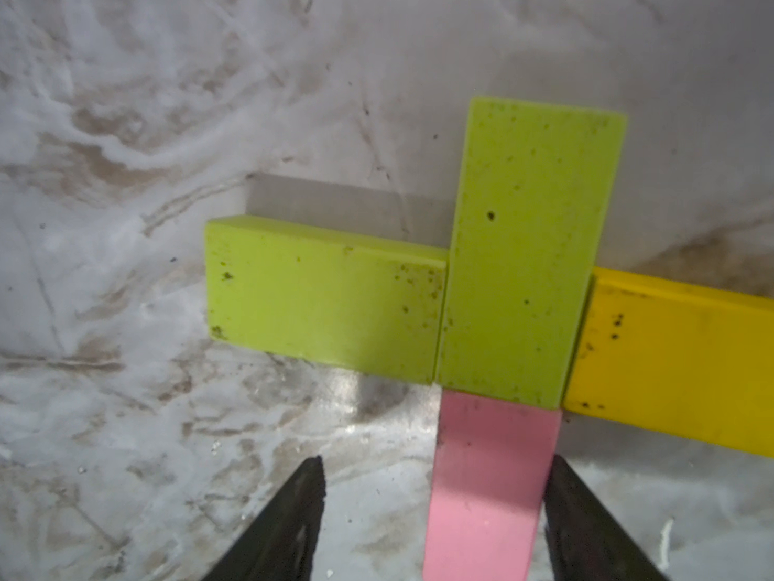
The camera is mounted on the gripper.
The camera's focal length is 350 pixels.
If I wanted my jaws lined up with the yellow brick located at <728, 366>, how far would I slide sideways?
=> About 5.9 centimetres right, I think.
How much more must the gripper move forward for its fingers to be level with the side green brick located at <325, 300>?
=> Looks like 0.9 centimetres.
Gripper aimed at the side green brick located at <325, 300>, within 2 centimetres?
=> nope
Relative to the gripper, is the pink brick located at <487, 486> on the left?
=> nope
